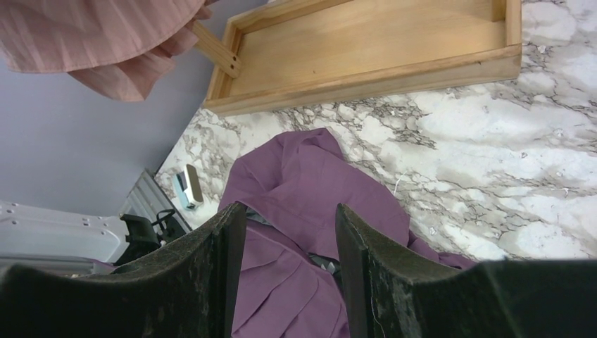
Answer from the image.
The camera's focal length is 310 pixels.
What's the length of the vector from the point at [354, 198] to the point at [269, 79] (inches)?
14.4 in
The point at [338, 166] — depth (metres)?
0.455 m
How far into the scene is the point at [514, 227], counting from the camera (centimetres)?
36.0 cm
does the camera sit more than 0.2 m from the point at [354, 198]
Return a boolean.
True
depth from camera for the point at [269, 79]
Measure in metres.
0.651 m
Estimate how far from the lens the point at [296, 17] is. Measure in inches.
26.3 in
